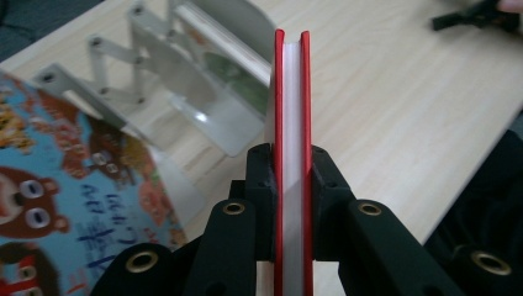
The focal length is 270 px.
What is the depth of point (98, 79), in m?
0.27
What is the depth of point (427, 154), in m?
0.38
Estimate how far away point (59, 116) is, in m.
0.21
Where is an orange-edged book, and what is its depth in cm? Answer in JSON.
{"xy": [288, 130], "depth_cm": 9.5}
